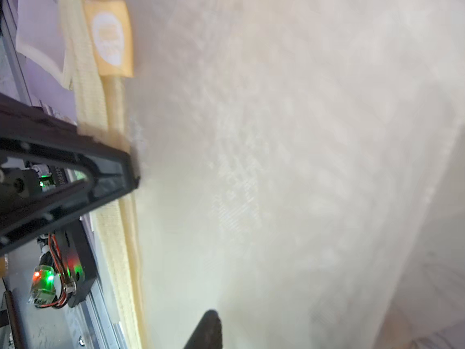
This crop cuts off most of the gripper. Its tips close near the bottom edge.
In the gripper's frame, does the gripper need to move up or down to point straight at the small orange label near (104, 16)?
Up.
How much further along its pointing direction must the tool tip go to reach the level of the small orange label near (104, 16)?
45 millimetres.
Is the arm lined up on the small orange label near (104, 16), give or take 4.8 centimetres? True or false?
False.
